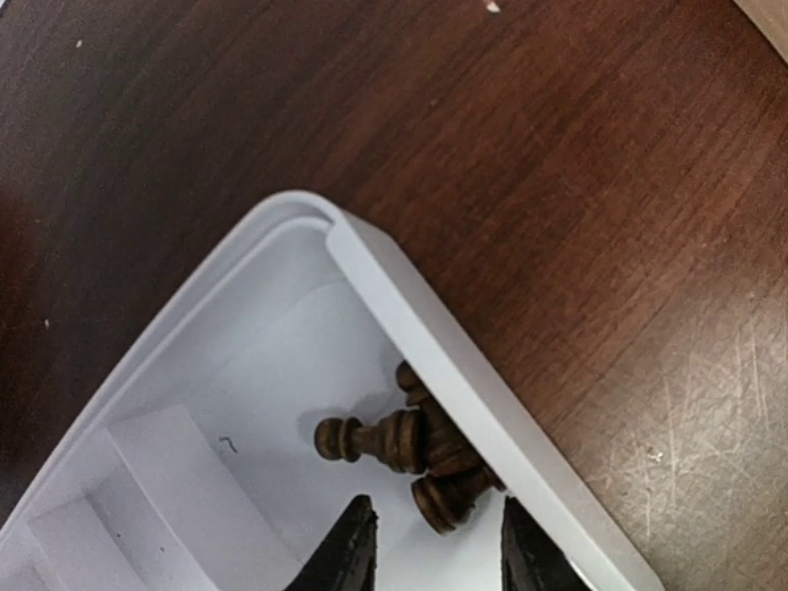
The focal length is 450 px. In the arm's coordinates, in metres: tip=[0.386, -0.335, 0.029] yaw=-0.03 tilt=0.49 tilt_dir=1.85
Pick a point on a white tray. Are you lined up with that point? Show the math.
White tray: at (187, 481)
Spot straight below the gripper: (439, 516)
Error right in the picture: about -0.070 m
Error up in the picture: about -0.001 m
Picture right, in the arm's axes = (cos(yaw), sin(yaw)) = (cos(-0.03), sin(-0.03)) = (1.000, -0.030)
Picture up, in the arm's axes = (-sin(yaw), cos(yaw)) = (0.030, 1.000)
Move = error right * picture right + error up * picture up = -0.070 * (1.000, -0.030) + (-0.001) * (0.030, 1.000) = (-0.070, 0.001) m
Goal = tip + move = (0.386, -0.335) + (-0.070, 0.001) = (0.316, -0.334) m
Length of the move = sqrt((-0.070)^2 + 0.001^2) = 0.070 m
Lined up (within 0.02 m)? 0.070 >= 0.02, so no
